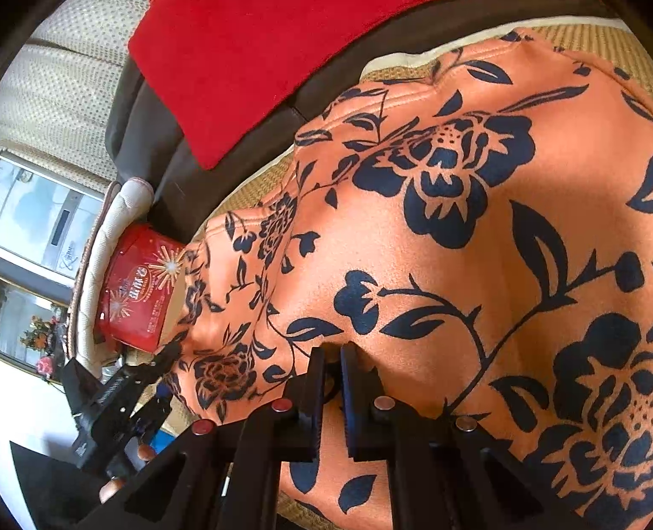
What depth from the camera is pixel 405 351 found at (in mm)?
94

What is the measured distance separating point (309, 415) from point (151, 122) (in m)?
0.71

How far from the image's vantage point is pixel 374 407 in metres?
0.07

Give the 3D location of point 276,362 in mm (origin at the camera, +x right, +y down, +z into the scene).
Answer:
(-29, 56, 141)

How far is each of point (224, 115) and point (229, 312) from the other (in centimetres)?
35.0

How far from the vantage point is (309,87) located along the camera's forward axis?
12.37 inches

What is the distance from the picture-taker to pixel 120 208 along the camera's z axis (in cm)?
48.1

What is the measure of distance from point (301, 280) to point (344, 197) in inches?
1.88

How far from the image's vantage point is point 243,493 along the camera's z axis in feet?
0.13

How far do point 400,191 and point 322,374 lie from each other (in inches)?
3.27

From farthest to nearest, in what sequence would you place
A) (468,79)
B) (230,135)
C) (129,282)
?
(129,282) > (230,135) > (468,79)

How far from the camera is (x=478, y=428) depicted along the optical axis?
0.189 feet

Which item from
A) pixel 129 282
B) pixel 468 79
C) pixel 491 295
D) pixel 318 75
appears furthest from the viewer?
pixel 129 282

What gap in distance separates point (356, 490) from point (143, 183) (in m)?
0.74

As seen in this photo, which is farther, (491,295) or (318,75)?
(318,75)

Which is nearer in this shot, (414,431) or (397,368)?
(414,431)

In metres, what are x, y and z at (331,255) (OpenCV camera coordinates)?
(0.002, -0.005, 0.125)

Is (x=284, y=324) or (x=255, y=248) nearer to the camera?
(x=284, y=324)

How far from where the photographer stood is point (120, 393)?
176mm

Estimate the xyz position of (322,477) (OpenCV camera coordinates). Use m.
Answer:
(-0.002, 0.089, 0.083)

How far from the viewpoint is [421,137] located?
112 millimetres

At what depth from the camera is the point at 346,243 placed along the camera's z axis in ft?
0.40

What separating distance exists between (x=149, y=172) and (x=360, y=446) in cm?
81.5
